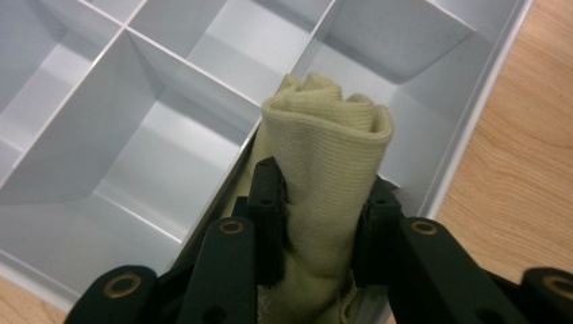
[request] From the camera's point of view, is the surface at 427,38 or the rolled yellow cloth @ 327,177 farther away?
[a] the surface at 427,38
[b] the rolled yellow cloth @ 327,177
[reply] [a] the surface at 427,38
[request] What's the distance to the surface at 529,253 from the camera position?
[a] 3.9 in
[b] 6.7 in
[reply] [b] 6.7 in
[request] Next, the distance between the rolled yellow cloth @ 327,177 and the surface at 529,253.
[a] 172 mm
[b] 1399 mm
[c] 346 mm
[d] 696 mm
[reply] [a] 172 mm
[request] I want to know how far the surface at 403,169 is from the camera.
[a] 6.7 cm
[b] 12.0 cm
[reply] [b] 12.0 cm
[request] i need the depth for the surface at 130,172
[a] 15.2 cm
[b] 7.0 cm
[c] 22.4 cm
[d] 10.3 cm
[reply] [a] 15.2 cm
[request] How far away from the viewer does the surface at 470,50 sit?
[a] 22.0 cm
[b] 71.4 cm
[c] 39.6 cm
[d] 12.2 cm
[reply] [d] 12.2 cm
